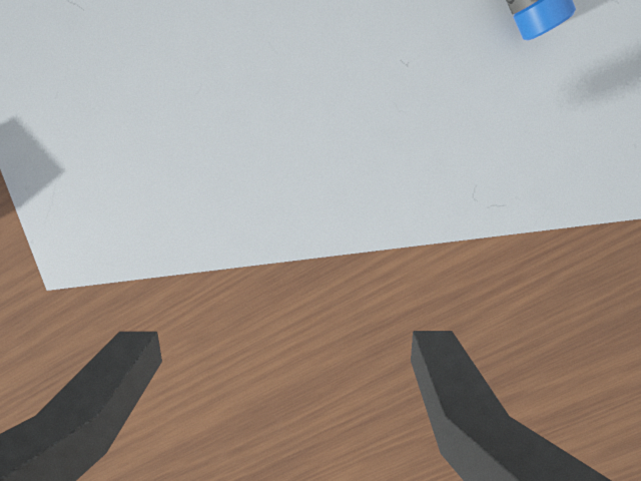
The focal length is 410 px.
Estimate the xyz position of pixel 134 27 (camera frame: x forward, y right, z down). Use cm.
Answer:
(15.2, -6.9, -7.9)

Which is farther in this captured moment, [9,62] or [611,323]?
[611,323]

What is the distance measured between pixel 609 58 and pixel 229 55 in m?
0.14

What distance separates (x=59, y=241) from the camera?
0.588 feet

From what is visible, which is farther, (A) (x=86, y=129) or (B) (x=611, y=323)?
(B) (x=611, y=323)

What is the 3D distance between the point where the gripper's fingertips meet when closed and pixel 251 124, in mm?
97

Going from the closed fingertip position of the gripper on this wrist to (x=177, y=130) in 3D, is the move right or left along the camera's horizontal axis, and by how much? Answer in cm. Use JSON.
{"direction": "left", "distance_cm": 4.8}

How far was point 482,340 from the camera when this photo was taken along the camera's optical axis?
0.20 meters

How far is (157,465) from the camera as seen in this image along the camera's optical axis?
0.23 m

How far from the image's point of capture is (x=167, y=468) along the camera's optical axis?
22.6 cm

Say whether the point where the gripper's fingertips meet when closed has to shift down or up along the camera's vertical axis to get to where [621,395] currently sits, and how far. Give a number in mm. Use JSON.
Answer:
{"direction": "down", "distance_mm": 53}

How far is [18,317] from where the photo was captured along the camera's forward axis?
0.20 meters

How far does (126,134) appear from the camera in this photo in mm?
165

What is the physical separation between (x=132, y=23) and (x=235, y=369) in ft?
0.51

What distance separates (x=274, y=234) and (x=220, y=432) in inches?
4.56

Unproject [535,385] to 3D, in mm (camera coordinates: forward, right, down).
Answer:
(208, 109, 73)

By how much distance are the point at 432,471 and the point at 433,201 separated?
15.4cm

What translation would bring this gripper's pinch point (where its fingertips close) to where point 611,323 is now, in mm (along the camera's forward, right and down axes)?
(95, 148, 13)

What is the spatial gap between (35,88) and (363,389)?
0.20m

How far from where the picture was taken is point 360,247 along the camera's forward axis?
18.0 centimetres

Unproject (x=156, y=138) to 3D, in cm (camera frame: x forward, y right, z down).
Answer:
(16.5, -6.6, -4.1)

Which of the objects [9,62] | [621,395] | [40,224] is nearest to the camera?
[9,62]

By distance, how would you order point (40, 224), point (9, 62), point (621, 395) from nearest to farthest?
point (9, 62) → point (40, 224) → point (621, 395)

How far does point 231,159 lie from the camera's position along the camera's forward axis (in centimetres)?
16.8

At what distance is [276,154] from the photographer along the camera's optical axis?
0.17 metres

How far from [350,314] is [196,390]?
0.09 meters

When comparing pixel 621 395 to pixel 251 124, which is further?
pixel 621 395
